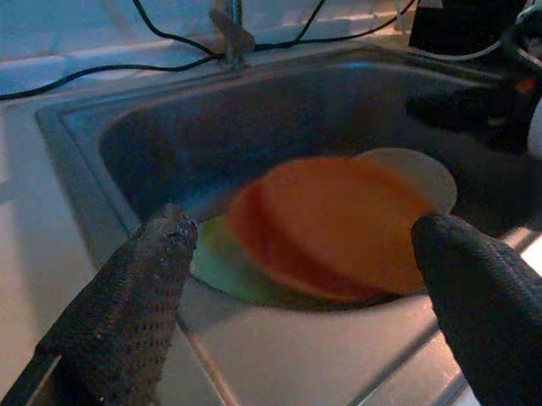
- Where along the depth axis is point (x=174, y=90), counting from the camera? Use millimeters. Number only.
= 425
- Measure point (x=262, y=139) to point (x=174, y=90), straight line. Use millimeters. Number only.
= 145
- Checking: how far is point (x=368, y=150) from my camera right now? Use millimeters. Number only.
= 576
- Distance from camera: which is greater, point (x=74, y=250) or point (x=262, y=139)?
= point (x=262, y=139)
